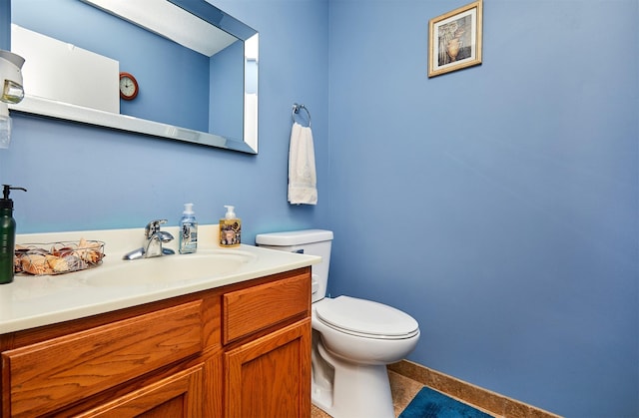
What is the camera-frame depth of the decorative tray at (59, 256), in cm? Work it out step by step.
Edge pixels: (14, 261), (105, 254)
Physical span parallel to the image plane ≈ 22.4 cm
Span in pixels = √((105 − 14)² + (261 − 254)²) = 91 px
Focal length ≈ 280 px
Distance = focal length × physical span / span in pixels = 280 × 22.4 / 91 = 68.9 cm
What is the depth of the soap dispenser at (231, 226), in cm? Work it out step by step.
Edge pixels: (230, 205), (230, 247)
Physical span parallel to the image plane ≈ 16.8 cm
Span in pixels = 247 − 205 = 42 px
Distance = focal length × physical span / span in pixels = 280 × 16.8 / 42 = 112.0 cm
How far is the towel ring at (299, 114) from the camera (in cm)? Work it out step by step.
Edge pixels: (303, 104), (303, 125)
Physical span parallel to the image plane ≈ 12.0 cm
Span in pixels = 125 − 104 = 21 px
Distance = focal length × physical span / span in pixels = 280 × 12.0 / 21 = 160.0 cm
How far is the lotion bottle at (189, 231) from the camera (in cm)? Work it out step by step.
Edge pixels: (189, 203), (187, 253)
Physical span parallel to the image plane ≈ 18.0 cm
Span in pixels = √((189 − 187)² + (253 − 203)²) = 50 px
Distance = focal length × physical span / span in pixels = 280 × 18.0 / 50 = 100.8 cm
